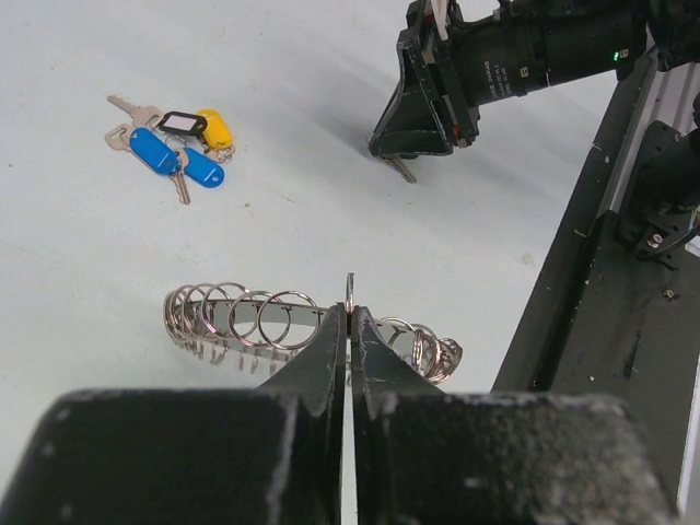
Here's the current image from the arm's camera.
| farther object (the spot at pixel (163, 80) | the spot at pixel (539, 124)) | The spot at pixel (539, 124) |
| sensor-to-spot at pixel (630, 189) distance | 0.45 meters |
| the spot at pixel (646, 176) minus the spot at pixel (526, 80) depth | 0.16 meters |
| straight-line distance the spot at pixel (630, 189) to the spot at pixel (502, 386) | 0.28 meters |
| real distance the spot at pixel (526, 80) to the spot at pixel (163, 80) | 0.32 meters |
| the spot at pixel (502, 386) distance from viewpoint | 0.34 meters |
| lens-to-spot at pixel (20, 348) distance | 0.28 meters |
